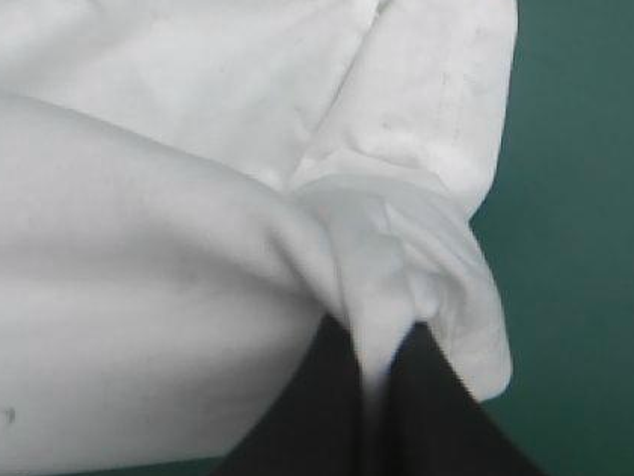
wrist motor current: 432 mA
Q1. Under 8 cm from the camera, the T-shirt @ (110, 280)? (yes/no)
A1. no

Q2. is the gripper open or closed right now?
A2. closed, pinching some fabric

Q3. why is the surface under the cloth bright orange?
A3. it isn't orange, the surface is dark green.

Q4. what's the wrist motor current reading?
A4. 432 mA

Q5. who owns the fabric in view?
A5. can't tell from the photo

